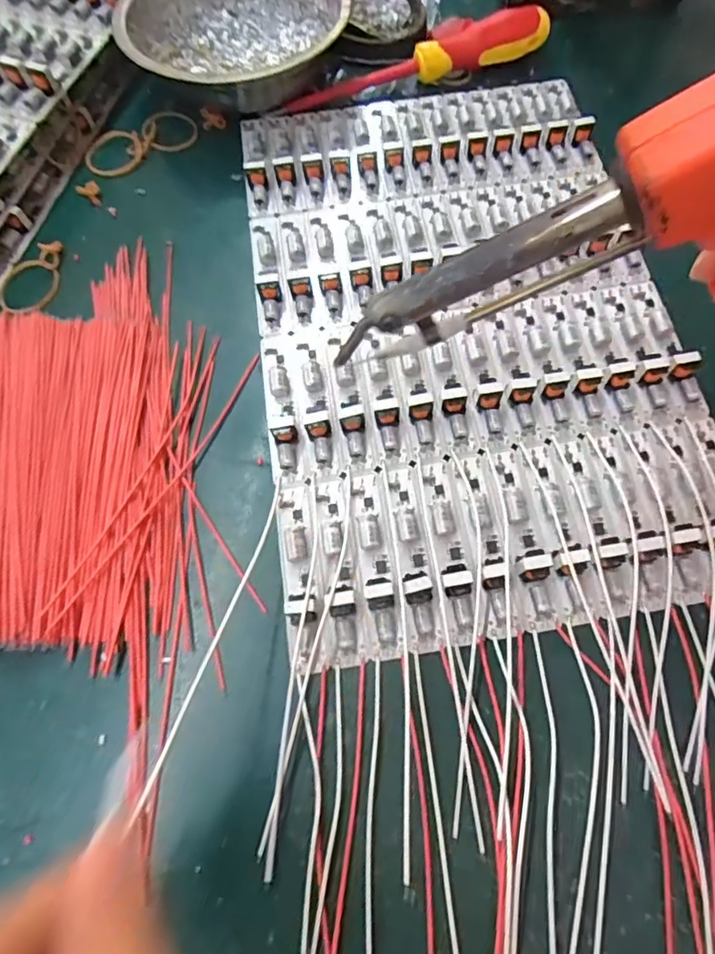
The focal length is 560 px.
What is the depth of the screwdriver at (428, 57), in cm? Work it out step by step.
Opposite edges: (282, 108), (549, 30)
Actual size across the view ≈ 16.1 cm
Size in the image = √((549 − 282)² + (108 − 30)²) = 278 px
Distance = focal length × actual size ÷ size in the image = 560 × 16.1 ÷ 278 = 32.4 cm
